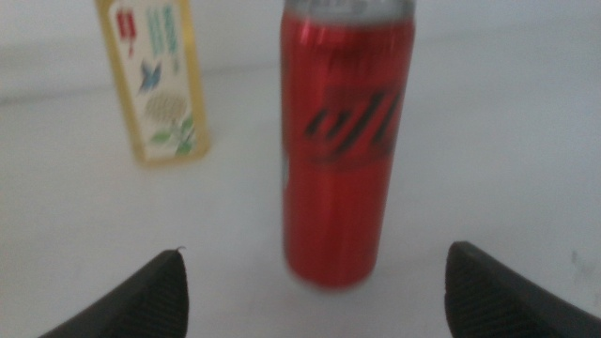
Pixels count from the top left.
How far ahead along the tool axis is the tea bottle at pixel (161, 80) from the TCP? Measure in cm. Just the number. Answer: 20.1
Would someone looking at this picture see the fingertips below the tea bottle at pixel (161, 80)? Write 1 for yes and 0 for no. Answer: 1
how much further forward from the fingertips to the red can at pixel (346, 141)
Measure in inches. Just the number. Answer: 2.8
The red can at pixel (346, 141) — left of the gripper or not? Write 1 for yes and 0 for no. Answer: 0
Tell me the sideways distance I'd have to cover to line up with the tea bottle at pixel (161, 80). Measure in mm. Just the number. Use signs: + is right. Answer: -102
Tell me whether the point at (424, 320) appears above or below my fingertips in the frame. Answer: below
